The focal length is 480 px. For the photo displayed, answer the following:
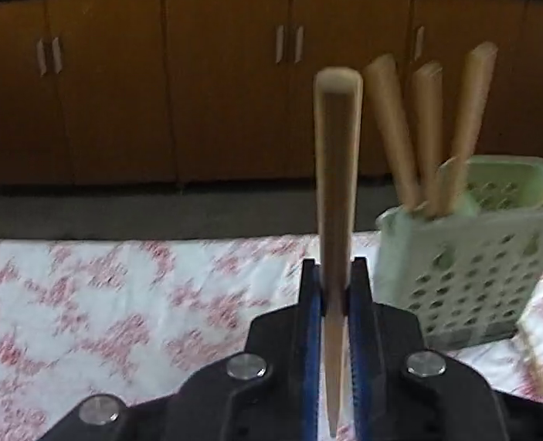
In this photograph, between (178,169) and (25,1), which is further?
(178,169)

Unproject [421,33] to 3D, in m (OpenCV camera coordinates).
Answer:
(0.455, -0.570, 1.324)

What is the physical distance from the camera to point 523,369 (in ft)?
1.072

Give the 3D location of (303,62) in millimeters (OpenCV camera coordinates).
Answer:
(92, -471, 1367)

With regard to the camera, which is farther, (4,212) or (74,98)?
(4,212)

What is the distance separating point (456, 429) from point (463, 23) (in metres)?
1.510

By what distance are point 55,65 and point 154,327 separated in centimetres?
122.9

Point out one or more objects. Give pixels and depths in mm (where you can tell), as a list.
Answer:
- green perforated utensil holder (472,265): 292 mm
- wooden chopstick (338,180)

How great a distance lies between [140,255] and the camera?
1.462 ft

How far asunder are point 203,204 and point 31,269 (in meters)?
1.163

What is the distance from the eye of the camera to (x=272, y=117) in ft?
4.819

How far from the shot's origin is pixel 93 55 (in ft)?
4.277

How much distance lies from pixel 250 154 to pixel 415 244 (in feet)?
4.274

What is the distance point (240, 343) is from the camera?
366 mm

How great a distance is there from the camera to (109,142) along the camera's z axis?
4.871 ft

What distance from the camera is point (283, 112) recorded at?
4.799 ft

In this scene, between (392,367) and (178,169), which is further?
(178,169)

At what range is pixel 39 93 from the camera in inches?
53.55
